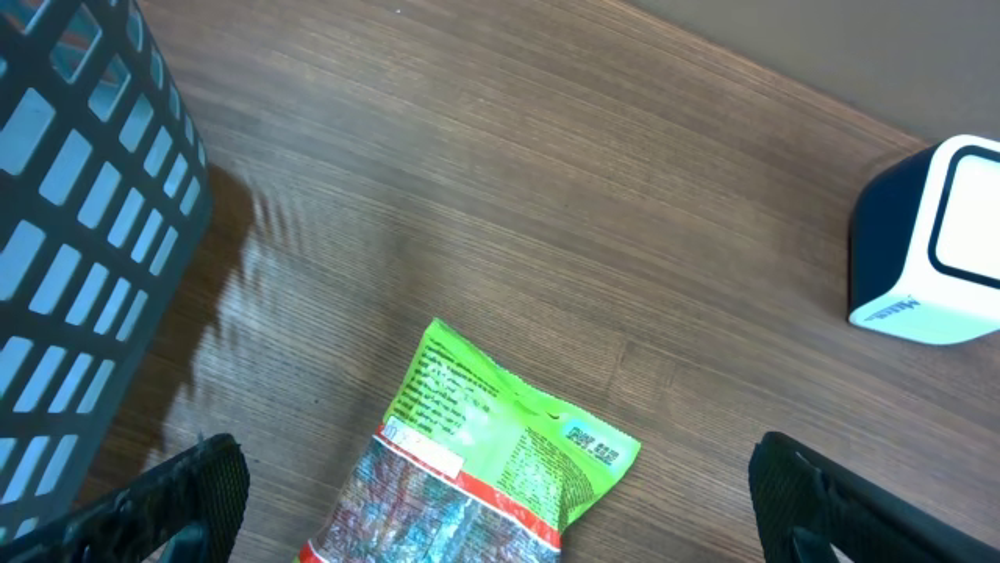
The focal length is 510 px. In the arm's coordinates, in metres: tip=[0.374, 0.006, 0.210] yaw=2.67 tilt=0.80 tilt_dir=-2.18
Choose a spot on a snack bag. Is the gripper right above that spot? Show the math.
Snack bag: pixel (491, 462)
Going straight down, the gripper lands at: (446, 459)
Error right in the picture ≈ 0.024 m
Error up in the picture ≈ 0.000 m
Picture right, in the arm's axes = (cos(yaw), sin(yaw)) = (cos(2.67), sin(2.67)) = (-0.891, 0.454)
Picture up, in the arm's axes = (-sin(yaw), cos(yaw)) = (-0.454, -0.891)
Move = error right × picture right + error up × picture up = 0.024 × (-0.891, 0.454) + 0.000 × (-0.454, -0.891) = (-0.021, 0.011) m
Goal = tip + move = (0.374, 0.006) + (-0.021, 0.011) = (0.353, 0.017) m
Length of the move = √((-0.021)² + 0.011²) = 0.024 m
Lined up (within 0.02 m)? 0.024 ≥ 0.02, so no
